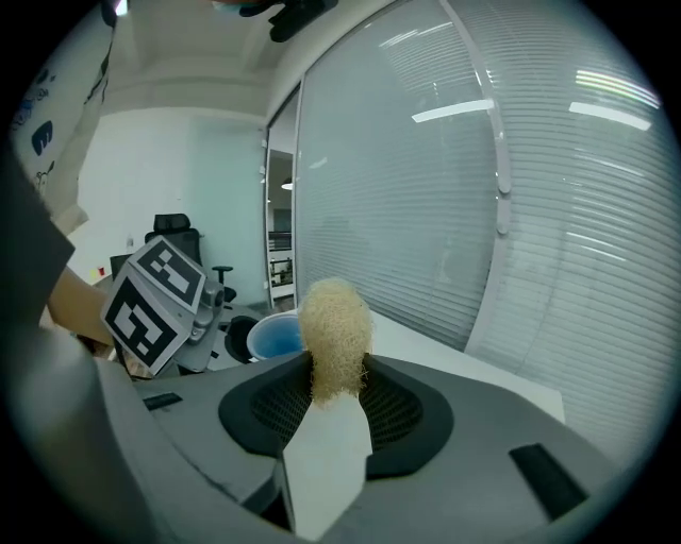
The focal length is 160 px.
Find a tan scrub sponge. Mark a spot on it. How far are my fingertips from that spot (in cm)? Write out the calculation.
Where the fingertips would meet: at (331, 345), depth ≈ 10.7 cm
Tan scrub sponge: at (335, 341), depth ≈ 9.6 cm
Ahead = object depth - fingertip depth = 9.6 - 10.7 = -1.1 cm
Right of the fingertips ≈ 0.3 cm
Down from the fingertips ≈ -0.8 cm
Straight-line distance = √(ahead² + right² + down²) = √((-1.1)² + 0.3² + (-0.8)²) = 1.4 cm
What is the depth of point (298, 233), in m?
1.038
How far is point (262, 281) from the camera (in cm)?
181.9
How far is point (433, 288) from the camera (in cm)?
43.2
